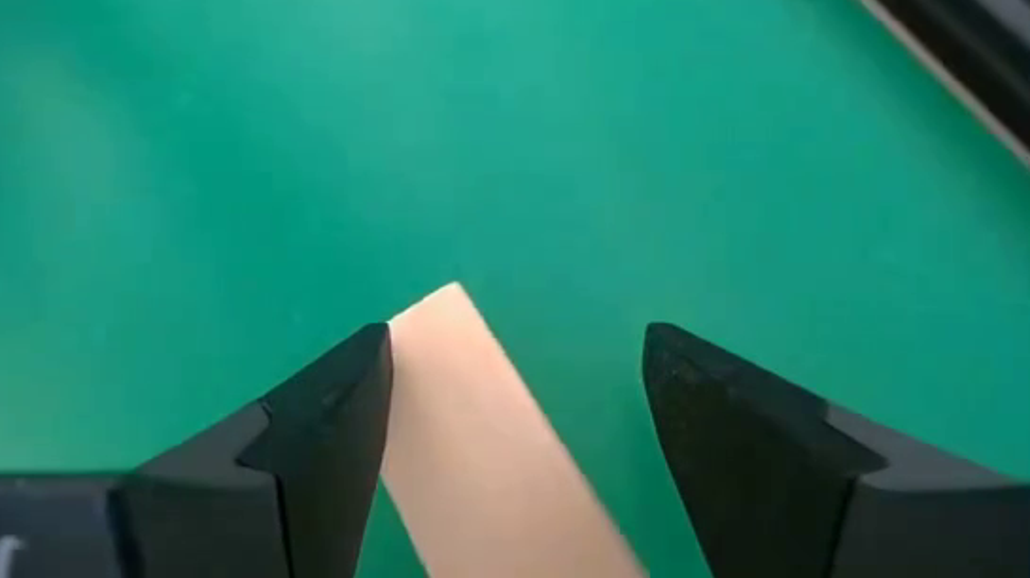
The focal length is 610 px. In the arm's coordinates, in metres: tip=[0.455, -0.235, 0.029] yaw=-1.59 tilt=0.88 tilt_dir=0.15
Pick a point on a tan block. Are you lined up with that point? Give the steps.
Tan block: at (492, 439)
Spot straight below the gripper: (527, 379)
Error right in the image ~ -0.008 m
Error up in the image ~ -0.012 m
Image right, in the arm's axes = (cos(yaw), sin(yaw)) = (cos(-1.59), sin(-1.59)) = (-0.019, -1.000)
Image up, in the arm's axes = (-sin(yaw), cos(yaw)) = (1.000, -0.019)
Move = error right * image right + error up * image up = -0.008 * (-0.019, -1.000) + (-0.012) * (1.000, -0.019) = (-0.012, 0.008) m
New position = tip + move = (0.455, -0.235) + (-0.012, 0.008) = (0.443, -0.227) m
Distance to move = sqrt((-0.012)**2 + 0.008**2) = 0.014 m
Lined up (within 0.02 m)? 0.014 < 0.02, so yes
